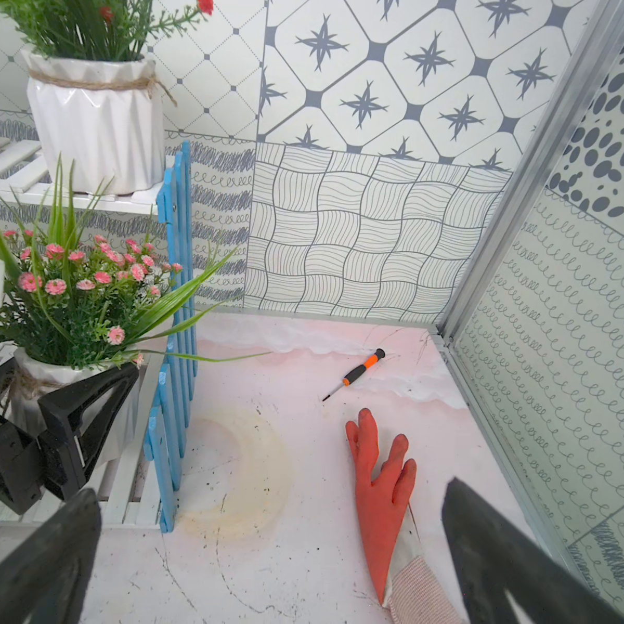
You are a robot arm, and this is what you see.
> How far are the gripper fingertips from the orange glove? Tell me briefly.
Distance is 333 mm.
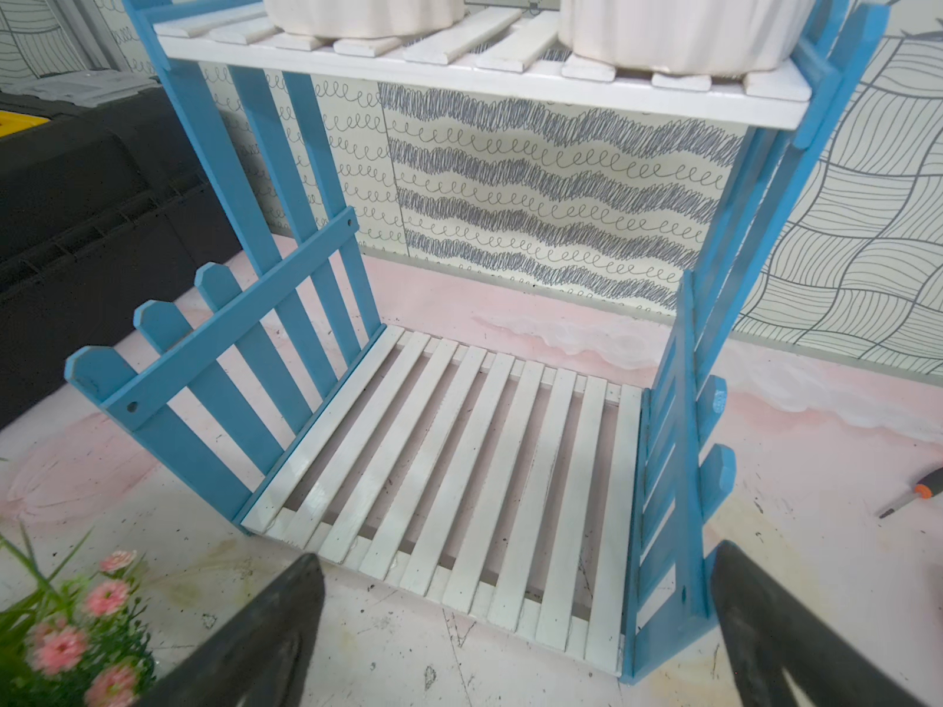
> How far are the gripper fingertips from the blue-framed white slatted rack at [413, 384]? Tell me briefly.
Distance is 300 mm.
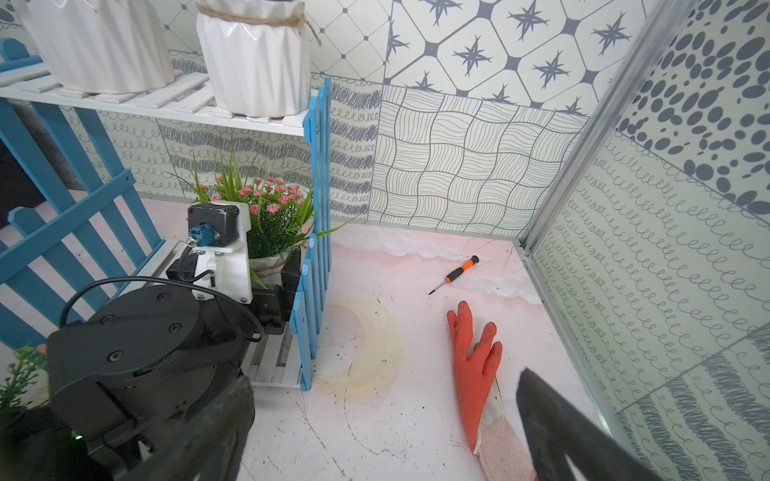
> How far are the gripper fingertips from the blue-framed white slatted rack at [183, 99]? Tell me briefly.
Distance is 302 mm.
